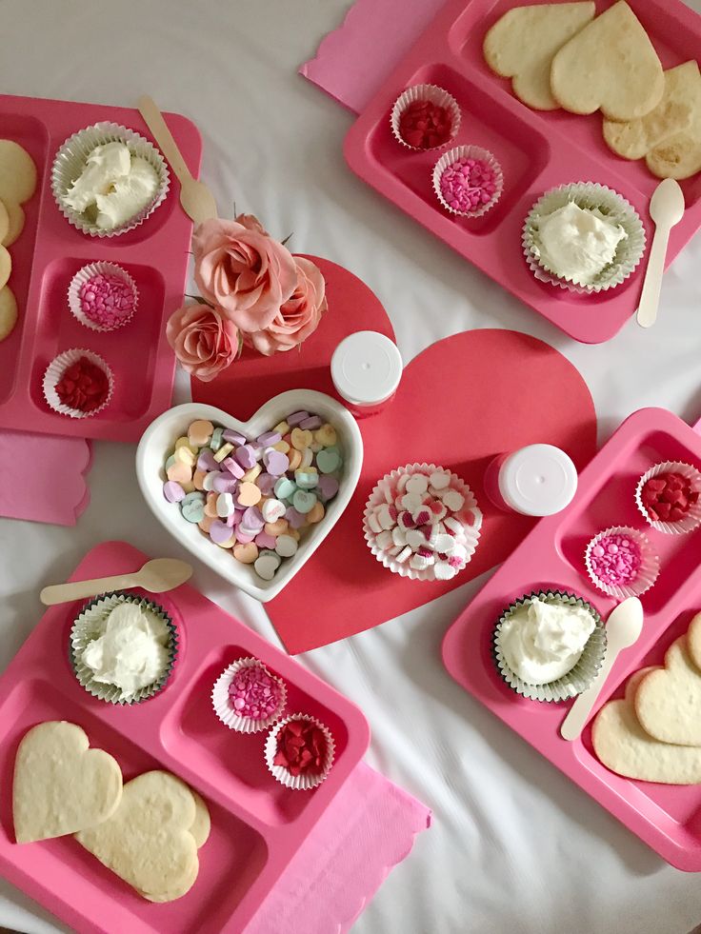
Question: The cupcake liner at [607, 208] is how far from the camera?
Answer: Close to 68 cm.

Question: Kindly provide the distance between the white heart-shaped bowl at [252, 427] and the point at [270, 660].
Answer: Roughly 14 cm.

Question: From the camera's point of view, is the white heart-shaped bowl more than 43 cm away?
Answer: yes

Question: Estimate the camera's range to the wooden spoon at [144, 579].
Answer: The camera is 66 cm from the wooden spoon at [144, 579].

Question: How far is the heart-shaped sugar cookie at [150, 837] from me, looking through this camera?
Answer: The camera is 66 cm from the heart-shaped sugar cookie at [150, 837].

